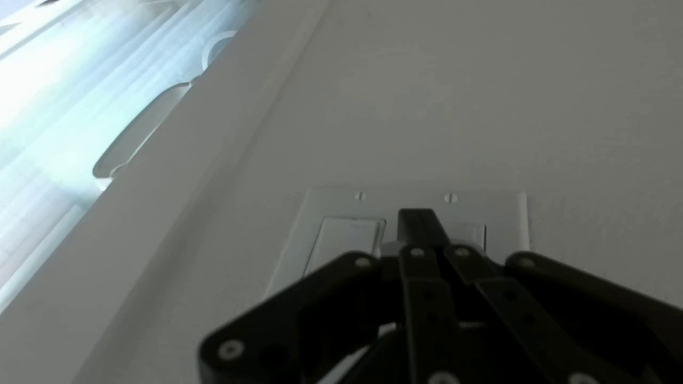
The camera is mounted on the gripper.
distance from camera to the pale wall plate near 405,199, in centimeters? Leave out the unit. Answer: 20.1
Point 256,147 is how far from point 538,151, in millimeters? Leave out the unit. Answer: 175
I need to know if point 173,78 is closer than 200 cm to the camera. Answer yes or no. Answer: yes
